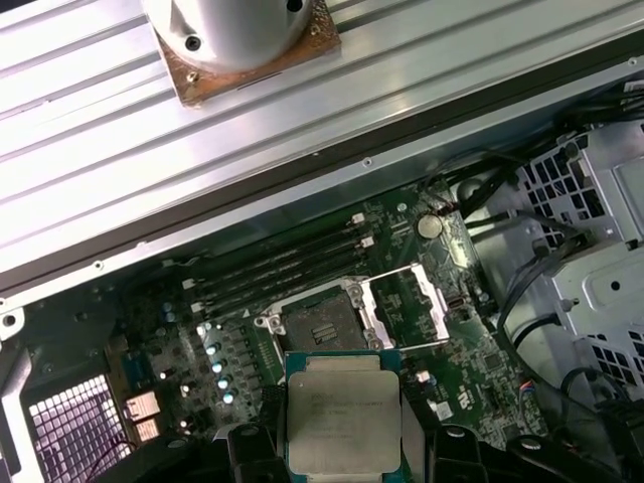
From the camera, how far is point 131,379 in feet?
1.05

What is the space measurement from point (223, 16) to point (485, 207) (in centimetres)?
26.6

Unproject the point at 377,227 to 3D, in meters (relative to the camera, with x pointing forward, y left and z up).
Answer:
(0.337, -0.049, 0.015)

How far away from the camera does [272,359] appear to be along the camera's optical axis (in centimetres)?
33.0

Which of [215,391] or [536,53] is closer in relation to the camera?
[215,391]

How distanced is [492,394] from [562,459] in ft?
0.82

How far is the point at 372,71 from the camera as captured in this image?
36.6cm

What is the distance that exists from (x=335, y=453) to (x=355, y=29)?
0.36m

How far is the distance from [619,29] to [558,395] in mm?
323

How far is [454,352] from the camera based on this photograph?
0.33m

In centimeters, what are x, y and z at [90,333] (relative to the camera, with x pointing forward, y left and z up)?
(26.1, 15.2, -5.8)

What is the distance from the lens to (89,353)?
0.868 feet

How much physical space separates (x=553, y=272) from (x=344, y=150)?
16.6cm

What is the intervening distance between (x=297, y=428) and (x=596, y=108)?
0.27 m

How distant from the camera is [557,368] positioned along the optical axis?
34.0cm

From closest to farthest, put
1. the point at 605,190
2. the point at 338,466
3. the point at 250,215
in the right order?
the point at 338,466 < the point at 250,215 < the point at 605,190

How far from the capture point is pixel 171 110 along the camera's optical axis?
1.201ft

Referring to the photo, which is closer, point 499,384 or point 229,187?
point 229,187

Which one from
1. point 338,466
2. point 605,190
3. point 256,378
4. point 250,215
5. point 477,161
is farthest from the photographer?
point 477,161

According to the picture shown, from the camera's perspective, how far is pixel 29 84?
368 millimetres

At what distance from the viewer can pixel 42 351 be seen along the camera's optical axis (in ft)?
0.71

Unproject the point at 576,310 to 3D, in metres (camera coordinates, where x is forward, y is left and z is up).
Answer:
(0.250, -0.162, -0.041)

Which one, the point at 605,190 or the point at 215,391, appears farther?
the point at 215,391
